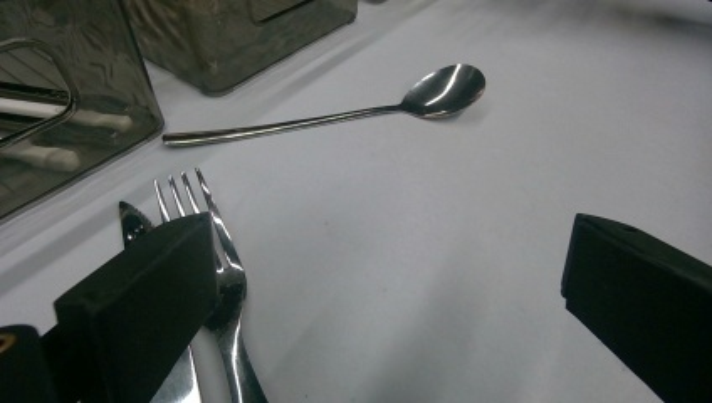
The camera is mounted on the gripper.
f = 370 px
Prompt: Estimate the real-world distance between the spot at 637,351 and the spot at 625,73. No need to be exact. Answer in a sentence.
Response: The segment joining the spot at 637,351 and the spot at 625,73 has a length of 30 centimetres.

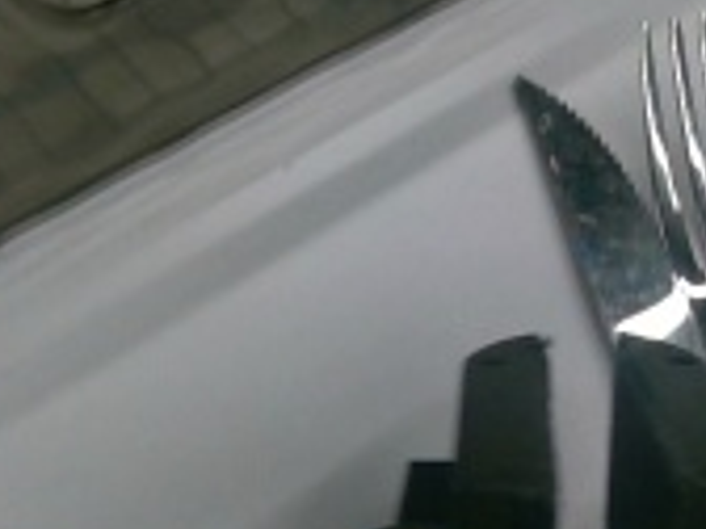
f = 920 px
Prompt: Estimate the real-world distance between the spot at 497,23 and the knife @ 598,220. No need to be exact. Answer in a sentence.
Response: The segment joining the spot at 497,23 and the knife @ 598,220 has a length of 5 centimetres.

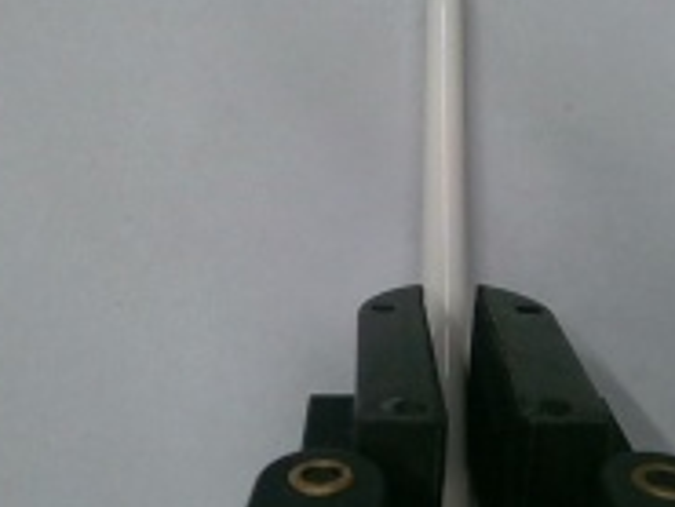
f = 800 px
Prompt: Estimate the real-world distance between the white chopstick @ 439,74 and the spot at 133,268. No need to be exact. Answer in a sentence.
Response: The segment joining the white chopstick @ 439,74 and the spot at 133,268 has a length of 6 centimetres.

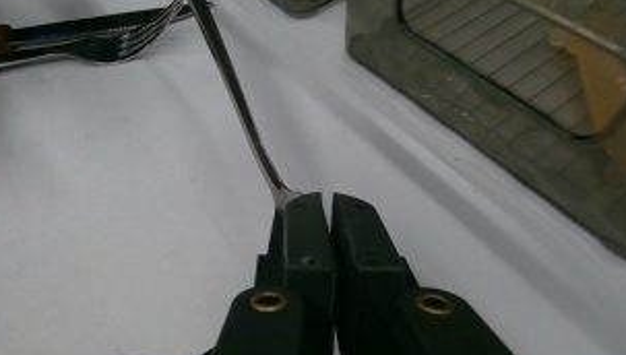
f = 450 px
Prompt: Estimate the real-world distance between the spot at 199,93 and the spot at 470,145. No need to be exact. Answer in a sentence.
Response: The segment joining the spot at 199,93 and the spot at 470,145 has a length of 12 centimetres.

